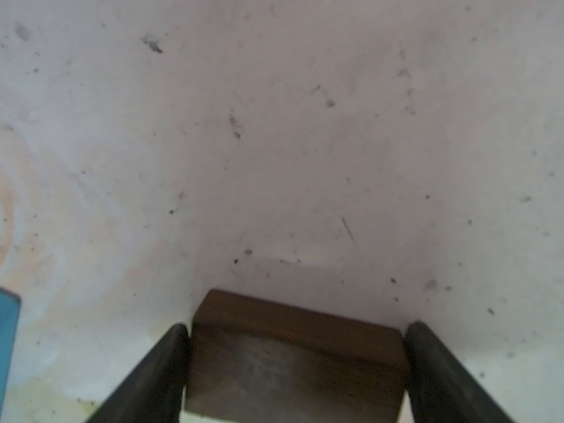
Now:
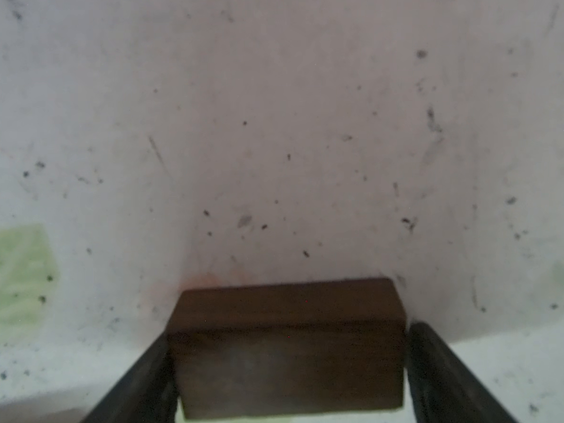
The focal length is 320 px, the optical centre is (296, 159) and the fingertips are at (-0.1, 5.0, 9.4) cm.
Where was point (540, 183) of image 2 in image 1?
out of view
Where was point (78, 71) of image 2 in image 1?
[283, 171]
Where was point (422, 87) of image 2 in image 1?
out of view
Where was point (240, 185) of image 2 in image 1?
[425, 251]
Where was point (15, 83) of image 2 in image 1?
[232, 187]
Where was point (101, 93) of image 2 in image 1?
[302, 186]
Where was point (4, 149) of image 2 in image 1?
[220, 242]
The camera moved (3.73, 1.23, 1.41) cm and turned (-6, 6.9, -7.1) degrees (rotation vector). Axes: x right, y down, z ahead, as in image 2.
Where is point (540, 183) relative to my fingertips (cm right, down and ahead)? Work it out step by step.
Same point in image 1: out of view, so can't triangulate
Depth by eye: about 8.2 cm
Right of the camera = (x - centre x) * depth / focal length = (540 - 296) * 8.2 / 320 = 6.3 cm
Down from the camera = (y - centre y) * depth / focal length = (183 - 159) * 8.2 / 320 = 0.6 cm
Offset = (right, down, depth) - fingertips = (6.3, 0.6, 8.2) - (-0.1, 5.0, 9.4) = (6.4, -4.4, -1.2) cm
If I closed now, would that point be between the fingertips? no
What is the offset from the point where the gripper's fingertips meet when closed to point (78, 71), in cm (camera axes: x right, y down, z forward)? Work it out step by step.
Same point in image 1: (283, 171)
Lens distortion: small
With the camera's turn undone = (283, 171) rotated by (6, -6.9, 7.1) degrees = (245, 133)
Parallax in x = 245 - 78 = 167 px
Pixels from centre = 245 - 296 = -51 px
Depth = (focal length * move right - pixels from centre * move ahead) / parallax = (320 * 3.73 - (-51) * 1.41) / 167 = (1193.6 - (-71.91)) / 167 = 1265.51 / 167 = 7.6 cm
Right of the camera = (x - centre x) * depth / focal length = (78 - 296) * 7.6 / 320 = -5.2 cm
Down from the camera = (y - centre y) * depth / focal length = (71 - 159) * 7.6 / 320 = -2.1 cm
Offset = (right, down, depth) - fingertips = (-5.2, -2.1, 7.6) - (-0.1, 5.0, 9.4) = (-5.1, -7.1, -1.8) cm
If I closed now, would that point be between the fingertips? no
